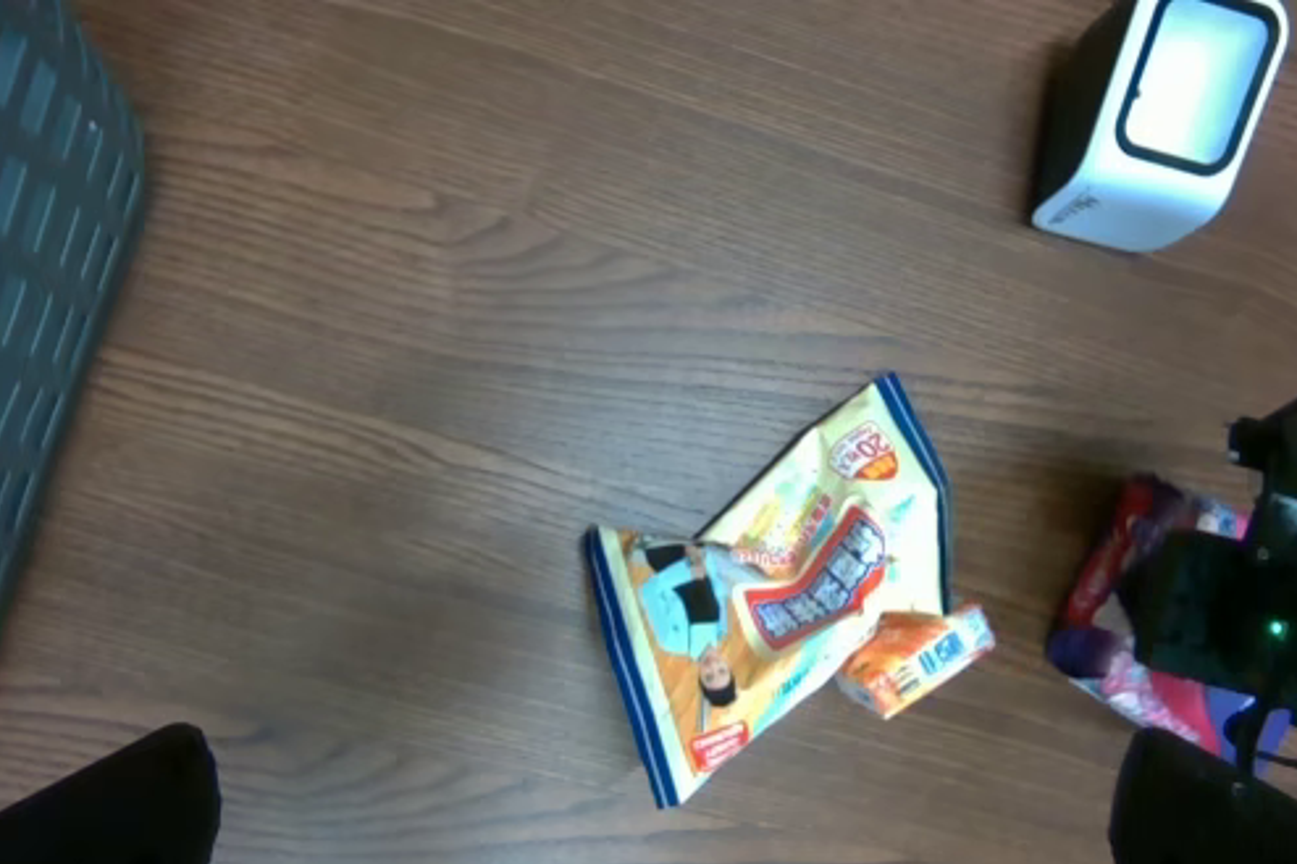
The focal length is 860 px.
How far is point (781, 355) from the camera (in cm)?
47.7
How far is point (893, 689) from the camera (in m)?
0.42
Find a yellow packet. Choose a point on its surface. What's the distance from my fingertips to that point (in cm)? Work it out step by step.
Where the fingertips would meet: at (644, 776), depth ≈ 9.5 cm
Yellow packet: at (739, 607), depth ≈ 42.0 cm
Ahead = object depth - fingertip depth = 42.0 - 9.5 = 32.5 cm
Right of the fingertips ≈ 4.3 cm
Down from the fingertips ≈ 3.2 cm
Straight-line distance = sqrt(ahead^2 + right^2 + down^2) = sqrt(32.5^2 + 4.3^2 + 3.2^2) = 32.9 cm
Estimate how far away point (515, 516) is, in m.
0.45
